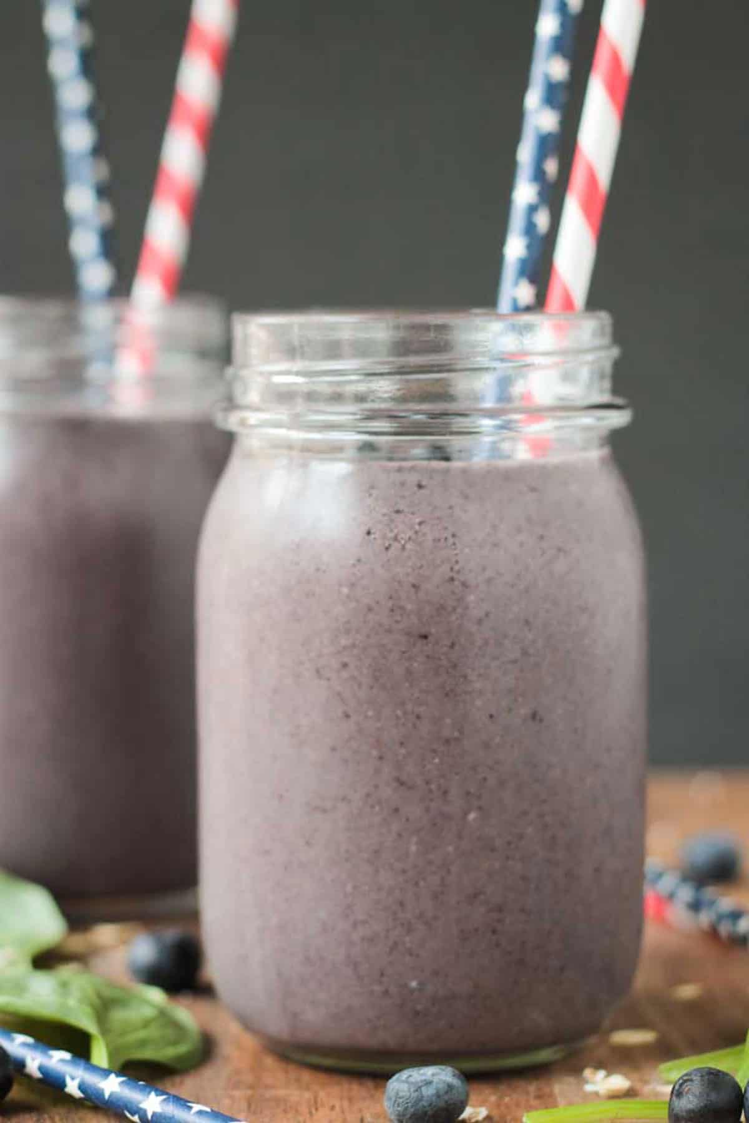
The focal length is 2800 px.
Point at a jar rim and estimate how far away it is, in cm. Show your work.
Position in the image: (410, 339)
Endpoints: (234, 342), (612, 336)
Span in pixels = √((612 - 234)² + (342 - 336)²) = 378 px
True span ≈ 6.6 cm
Distance = focal length × true span / span in pixels = 2800 × 6.6 / 378 = 48.9 cm
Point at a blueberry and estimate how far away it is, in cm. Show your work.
Position in the image: (165, 959)
Endpoints: (128, 954), (199, 964)
Span in pixels = √((199 - 128)² + (964 - 954)²) = 72 px
True span ≈ 1.4 cm
Distance = focal length × true span / span in pixels = 2800 × 1.4 / 72 = 54.4 cm
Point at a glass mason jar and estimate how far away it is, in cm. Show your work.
Position in the image: (422, 689)
Endpoints: (422, 318), (422, 1059)
Span in pixels = 1059 - 318 = 741 px
True span ≈ 13.0 cm
Distance = focal length × true span / span in pixels = 2800 × 13.0 / 741 = 49.1 cm
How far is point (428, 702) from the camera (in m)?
0.484
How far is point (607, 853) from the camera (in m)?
0.503
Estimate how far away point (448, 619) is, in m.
0.483
